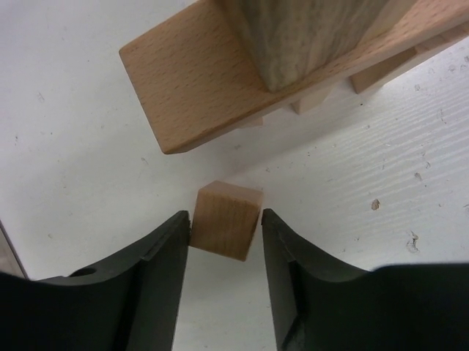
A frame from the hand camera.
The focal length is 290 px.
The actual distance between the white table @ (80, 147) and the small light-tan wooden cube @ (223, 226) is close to 10.8 centimeters.
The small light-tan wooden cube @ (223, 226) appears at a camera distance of 14.1 centimeters.
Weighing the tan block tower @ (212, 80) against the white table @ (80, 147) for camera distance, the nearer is the tan block tower.
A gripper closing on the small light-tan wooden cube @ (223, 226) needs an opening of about 3.1 centimeters.
